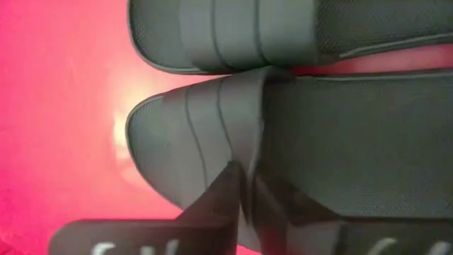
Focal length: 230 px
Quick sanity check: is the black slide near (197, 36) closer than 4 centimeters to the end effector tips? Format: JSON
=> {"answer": false}
